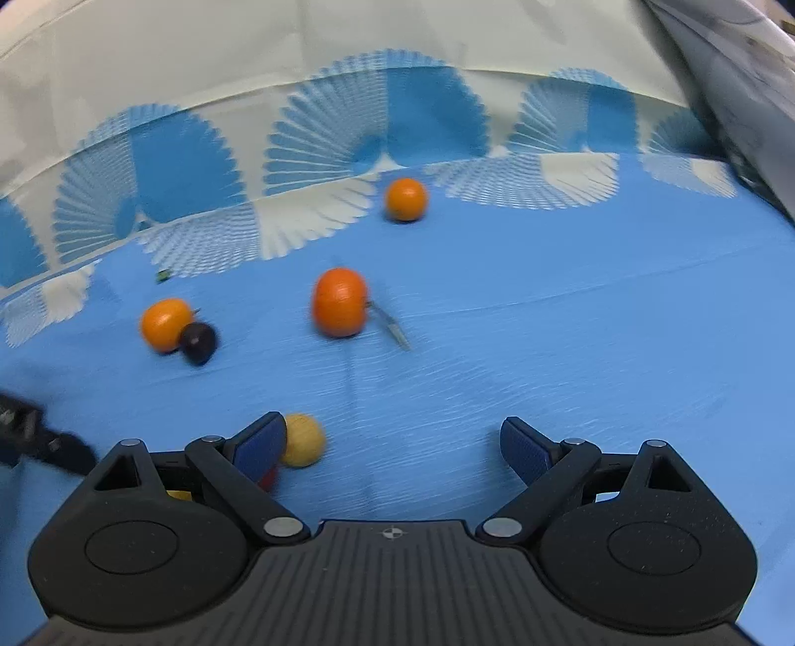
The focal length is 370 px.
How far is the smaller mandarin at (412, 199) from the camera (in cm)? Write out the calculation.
Physical size: about 3.6 cm
Edge pixels: (385, 199), (428, 199)
Size in pixels = 428 - 385 = 43 px
Depth = focal length * physical size / size in pixels = 370 * 3.6 / 43 = 31.0 cm
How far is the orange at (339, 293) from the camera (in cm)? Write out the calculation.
Physical size: about 3.9 cm
Edge pixels: (339, 268), (339, 337)
Size in pixels = 337 - 268 = 69 px
Depth = focal length * physical size / size in pixels = 370 * 3.9 / 69 = 20.9 cm
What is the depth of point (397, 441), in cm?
16.2
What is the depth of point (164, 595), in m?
0.035
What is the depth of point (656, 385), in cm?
16.2
